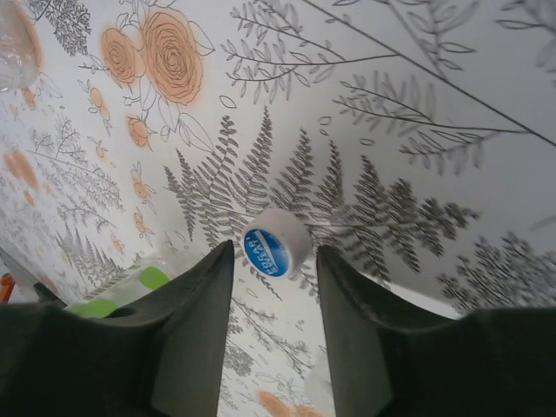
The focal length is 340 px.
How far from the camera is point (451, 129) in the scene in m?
0.098

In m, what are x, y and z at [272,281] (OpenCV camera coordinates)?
(-0.004, 0.039, 0.182)

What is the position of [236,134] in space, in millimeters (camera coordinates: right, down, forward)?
(-19, -32, 149)

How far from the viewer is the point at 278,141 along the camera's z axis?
137mm

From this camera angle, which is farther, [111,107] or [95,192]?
[95,192]

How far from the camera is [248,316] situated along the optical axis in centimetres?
21.3

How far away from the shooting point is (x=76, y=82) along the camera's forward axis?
210 millimetres

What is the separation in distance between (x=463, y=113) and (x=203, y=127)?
0.109 m

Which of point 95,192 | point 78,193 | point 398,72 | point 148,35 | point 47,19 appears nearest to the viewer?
point 398,72

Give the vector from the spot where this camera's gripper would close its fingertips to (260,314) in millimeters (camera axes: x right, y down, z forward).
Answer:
(-10, 45, 55)

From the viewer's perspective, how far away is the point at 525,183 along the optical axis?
9.3cm

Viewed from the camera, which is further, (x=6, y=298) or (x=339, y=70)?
(x=6, y=298)

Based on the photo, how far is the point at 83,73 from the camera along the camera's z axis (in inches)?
7.91

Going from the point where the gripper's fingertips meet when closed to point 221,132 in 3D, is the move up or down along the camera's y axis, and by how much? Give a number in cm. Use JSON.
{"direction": "up", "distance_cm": 5.3}

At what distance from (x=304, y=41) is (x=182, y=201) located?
12.0 cm

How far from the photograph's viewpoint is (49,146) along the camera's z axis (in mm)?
283

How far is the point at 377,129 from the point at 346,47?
1.08 inches

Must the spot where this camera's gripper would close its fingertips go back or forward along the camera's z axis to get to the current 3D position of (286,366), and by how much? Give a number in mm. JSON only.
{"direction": "forward", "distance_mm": 65}

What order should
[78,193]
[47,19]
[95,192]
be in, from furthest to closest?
1. [78,193]
2. [95,192]
3. [47,19]

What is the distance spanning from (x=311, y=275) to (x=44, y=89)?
0.756ft

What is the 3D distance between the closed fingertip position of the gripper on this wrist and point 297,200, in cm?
2.4

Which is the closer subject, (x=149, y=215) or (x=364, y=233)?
(x=364, y=233)

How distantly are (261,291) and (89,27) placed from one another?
0.553 ft

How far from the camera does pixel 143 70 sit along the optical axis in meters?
0.167

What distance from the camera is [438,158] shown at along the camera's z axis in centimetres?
10.4

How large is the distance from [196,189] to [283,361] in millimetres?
120

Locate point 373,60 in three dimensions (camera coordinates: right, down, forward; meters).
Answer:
(0.028, -0.044, 0.102)
